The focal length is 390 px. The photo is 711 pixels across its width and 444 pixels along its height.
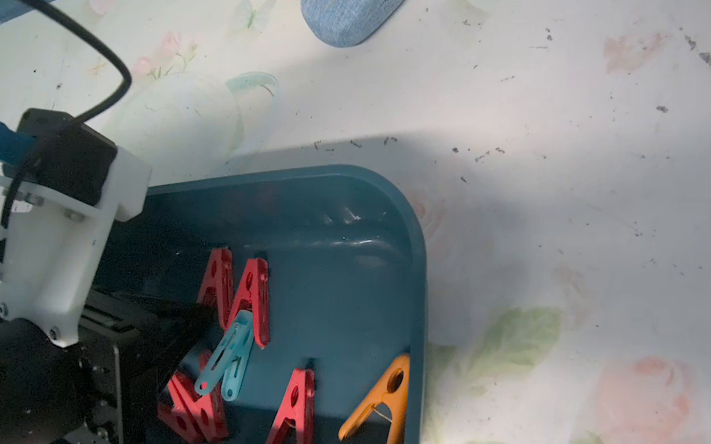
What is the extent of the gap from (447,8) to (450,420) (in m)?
0.256

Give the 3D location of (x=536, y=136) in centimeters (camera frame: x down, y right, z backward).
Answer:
(-4.5, 10.7, -24.0)

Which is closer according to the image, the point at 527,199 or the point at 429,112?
the point at 527,199

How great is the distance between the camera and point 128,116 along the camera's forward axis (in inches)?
15.47

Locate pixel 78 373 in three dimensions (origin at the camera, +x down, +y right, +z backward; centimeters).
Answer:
(6.9, -13.5, -17.9)

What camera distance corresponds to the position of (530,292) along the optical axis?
0.211 m

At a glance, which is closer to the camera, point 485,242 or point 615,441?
point 615,441

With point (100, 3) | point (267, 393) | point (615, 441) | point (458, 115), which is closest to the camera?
point (615, 441)

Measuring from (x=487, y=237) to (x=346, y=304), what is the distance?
92 mm

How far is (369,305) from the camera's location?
236mm

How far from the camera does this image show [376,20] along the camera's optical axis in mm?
298

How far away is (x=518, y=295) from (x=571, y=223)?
47 millimetres

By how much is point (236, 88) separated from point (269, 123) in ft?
0.176

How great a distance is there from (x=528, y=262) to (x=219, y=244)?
211 millimetres

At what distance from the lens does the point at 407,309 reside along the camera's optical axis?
22.7 cm

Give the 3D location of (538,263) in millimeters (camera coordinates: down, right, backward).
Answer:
(23, 101, -214)

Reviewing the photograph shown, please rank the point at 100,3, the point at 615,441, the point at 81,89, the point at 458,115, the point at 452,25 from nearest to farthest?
the point at 615,441, the point at 458,115, the point at 452,25, the point at 81,89, the point at 100,3

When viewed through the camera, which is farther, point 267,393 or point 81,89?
point 81,89

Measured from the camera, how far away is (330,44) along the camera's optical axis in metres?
0.314

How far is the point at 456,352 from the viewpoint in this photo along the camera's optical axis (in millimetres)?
212

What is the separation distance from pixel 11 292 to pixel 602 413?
28.3 centimetres

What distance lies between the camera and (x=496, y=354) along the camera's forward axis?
20.5cm

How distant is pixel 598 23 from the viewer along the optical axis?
250 mm
